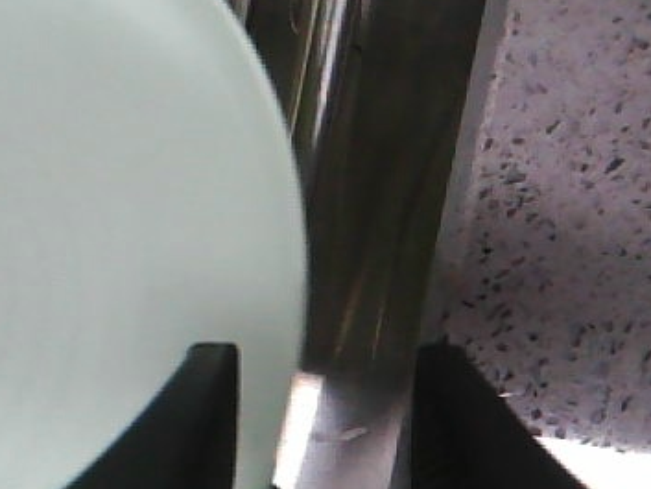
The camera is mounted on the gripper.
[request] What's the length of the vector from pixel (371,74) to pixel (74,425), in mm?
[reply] 88 mm
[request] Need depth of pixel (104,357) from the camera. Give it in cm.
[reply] 17.5 cm
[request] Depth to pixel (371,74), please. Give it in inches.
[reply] 7.1 in
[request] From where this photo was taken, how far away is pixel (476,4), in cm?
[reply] 15.9 cm
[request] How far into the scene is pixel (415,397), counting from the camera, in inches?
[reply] 4.5 in
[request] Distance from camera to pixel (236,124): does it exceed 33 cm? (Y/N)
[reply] N
